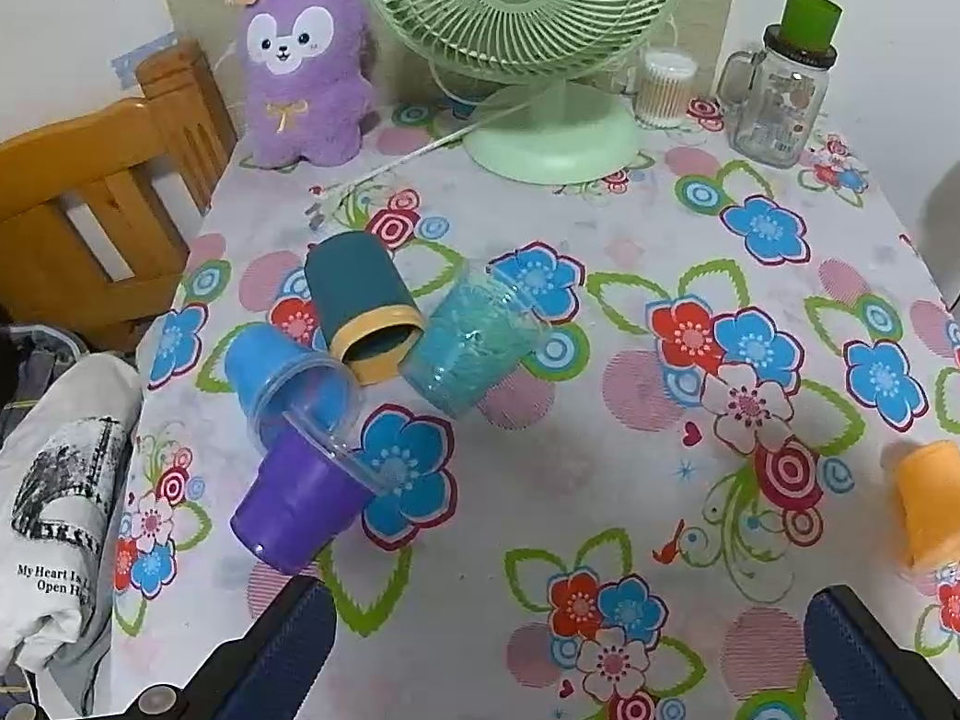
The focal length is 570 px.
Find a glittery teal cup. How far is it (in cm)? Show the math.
Pixel: (474, 353)
Edges: (416, 390), (518, 292)
Apparent size = √((518 - 416)² + (390 - 292)²) = 141 px
Actual size ≈ 8.5 cm
Depth = focal length · actual size / apparent size = 570 · 8.5 / 141 = 34.4 cm
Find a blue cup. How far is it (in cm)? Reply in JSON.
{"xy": [285, 380], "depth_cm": 29.6}
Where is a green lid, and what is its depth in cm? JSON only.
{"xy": [811, 20], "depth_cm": 38.2}
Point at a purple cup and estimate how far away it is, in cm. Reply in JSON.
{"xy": [299, 505], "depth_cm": 28.0}
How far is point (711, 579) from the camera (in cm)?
32.9
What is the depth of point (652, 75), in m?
0.497
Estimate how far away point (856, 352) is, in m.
0.417
